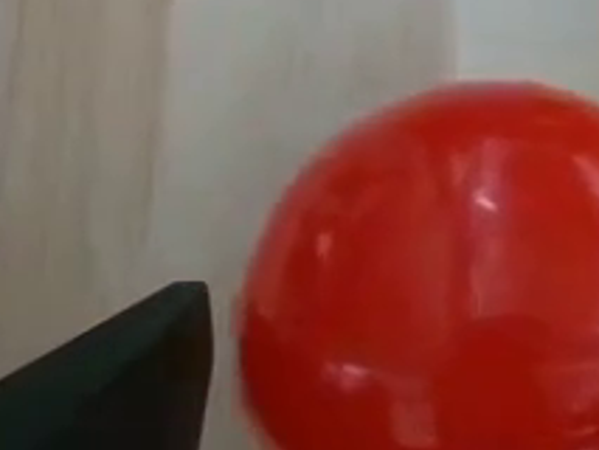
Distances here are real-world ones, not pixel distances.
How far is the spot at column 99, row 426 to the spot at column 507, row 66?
84 mm

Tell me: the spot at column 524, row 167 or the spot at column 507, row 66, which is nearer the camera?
The spot at column 524, row 167

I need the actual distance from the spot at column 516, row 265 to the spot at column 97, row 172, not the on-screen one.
78 mm

